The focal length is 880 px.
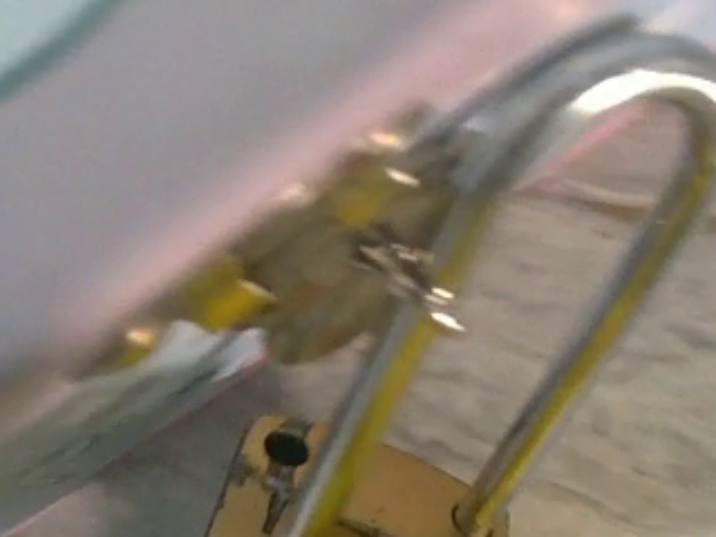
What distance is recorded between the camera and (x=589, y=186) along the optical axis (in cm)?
10.0

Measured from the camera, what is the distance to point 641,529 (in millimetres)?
100

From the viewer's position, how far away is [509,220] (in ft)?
0.34

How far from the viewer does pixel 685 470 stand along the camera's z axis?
98 millimetres

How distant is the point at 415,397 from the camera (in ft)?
0.35

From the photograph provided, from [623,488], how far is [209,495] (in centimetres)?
5.3

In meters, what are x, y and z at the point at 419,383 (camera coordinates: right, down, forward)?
(0.008, 0.014, 0.106)

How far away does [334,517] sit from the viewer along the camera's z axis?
0.09 metres

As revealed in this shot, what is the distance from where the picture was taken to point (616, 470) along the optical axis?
100mm

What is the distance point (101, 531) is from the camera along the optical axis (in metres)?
0.12

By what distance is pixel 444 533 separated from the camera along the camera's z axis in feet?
0.30

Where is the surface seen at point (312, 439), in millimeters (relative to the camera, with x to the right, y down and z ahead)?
(-5, 19, 95)

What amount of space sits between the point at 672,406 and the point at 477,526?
27 mm

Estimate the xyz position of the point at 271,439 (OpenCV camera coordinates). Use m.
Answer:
(-0.009, 0.019, 0.096)
